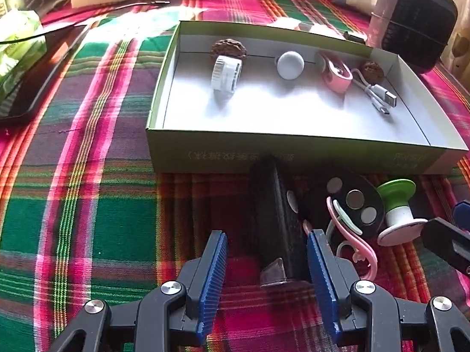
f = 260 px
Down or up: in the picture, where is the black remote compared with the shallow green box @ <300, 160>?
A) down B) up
A) down
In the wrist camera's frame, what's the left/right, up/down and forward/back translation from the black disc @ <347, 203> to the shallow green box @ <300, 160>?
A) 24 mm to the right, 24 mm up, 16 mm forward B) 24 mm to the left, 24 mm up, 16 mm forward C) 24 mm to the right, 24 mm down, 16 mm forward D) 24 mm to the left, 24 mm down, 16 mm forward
B) 24 mm to the left, 24 mm up, 16 mm forward
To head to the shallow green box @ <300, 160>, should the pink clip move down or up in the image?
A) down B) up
B) up
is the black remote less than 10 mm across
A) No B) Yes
A) No
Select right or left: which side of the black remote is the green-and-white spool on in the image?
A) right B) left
A) right
